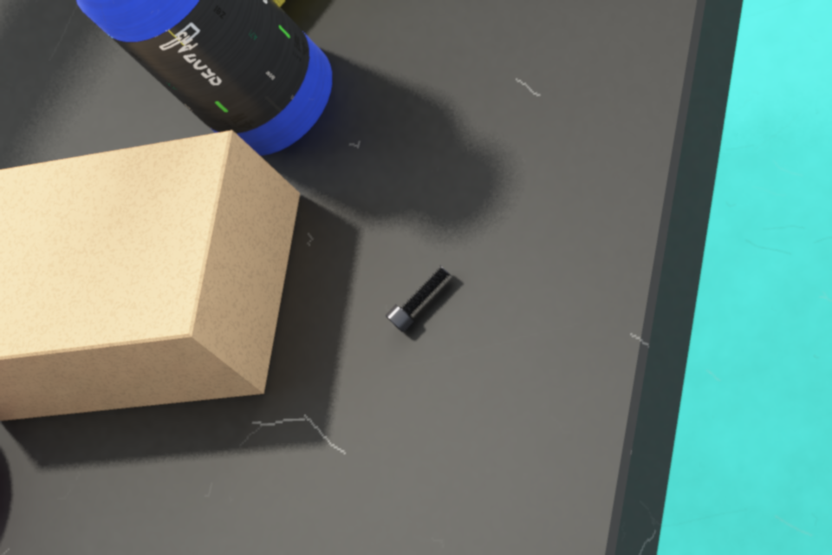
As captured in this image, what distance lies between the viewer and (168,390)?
73.0cm

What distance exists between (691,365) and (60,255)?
876mm

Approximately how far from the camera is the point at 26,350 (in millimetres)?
721

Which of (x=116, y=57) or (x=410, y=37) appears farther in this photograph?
(x=116, y=57)

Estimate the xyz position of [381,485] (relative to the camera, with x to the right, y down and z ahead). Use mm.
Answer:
(-10, 62, 683)

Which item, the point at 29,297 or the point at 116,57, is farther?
the point at 116,57

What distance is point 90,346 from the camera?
708mm

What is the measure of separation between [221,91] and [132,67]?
0.095 meters

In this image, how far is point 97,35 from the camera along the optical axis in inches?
33.13

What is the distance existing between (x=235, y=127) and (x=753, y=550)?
0.793 metres

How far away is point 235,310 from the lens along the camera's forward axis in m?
0.713

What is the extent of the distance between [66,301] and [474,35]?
0.158 m

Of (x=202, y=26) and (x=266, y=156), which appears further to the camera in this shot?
(x=266, y=156)

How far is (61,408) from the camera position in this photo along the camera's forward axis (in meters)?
0.755

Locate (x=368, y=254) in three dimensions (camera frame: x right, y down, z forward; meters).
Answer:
(-0.015, -0.007, 0.728)

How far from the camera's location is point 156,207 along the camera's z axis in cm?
72.2

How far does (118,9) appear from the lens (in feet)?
2.310
